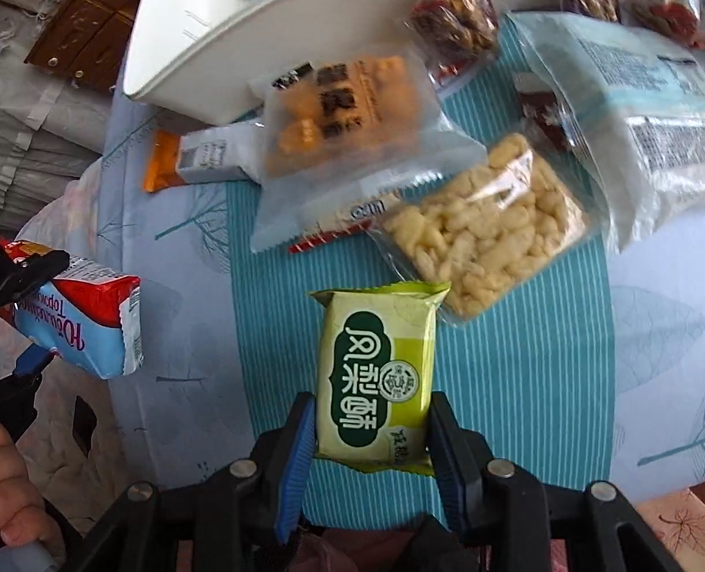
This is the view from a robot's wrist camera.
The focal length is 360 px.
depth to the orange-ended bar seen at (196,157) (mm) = 225
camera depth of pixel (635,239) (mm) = 143
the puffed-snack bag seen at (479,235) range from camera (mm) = 155
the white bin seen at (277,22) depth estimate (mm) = 143
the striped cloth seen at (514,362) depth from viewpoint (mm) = 166
